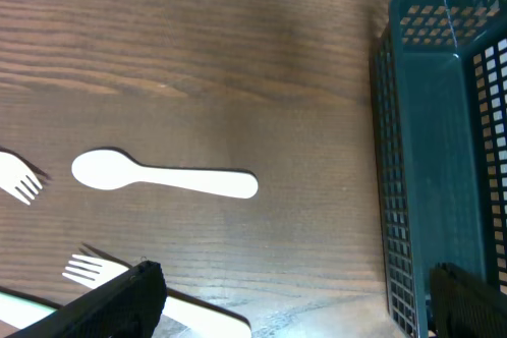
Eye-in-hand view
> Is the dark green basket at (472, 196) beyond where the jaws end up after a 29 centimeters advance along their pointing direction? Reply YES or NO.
NO
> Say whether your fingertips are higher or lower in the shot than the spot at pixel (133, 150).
Lower
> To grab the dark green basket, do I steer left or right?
Right
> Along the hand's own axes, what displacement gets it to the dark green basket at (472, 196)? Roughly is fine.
18 centimeters right, then 10 centimeters down, then 21 centimeters forward
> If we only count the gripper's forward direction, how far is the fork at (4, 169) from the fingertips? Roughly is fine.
17 centimeters
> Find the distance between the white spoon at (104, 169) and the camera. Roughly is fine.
29 centimeters
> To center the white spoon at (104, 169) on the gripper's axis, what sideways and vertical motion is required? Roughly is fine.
16 centimeters left, then 6 centimeters down
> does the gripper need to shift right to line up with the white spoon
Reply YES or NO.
NO
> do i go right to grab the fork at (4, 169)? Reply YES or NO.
NO
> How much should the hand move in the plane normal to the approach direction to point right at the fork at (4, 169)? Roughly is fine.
24 centimeters left, then 5 centimeters down
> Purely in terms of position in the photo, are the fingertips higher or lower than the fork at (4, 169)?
Lower
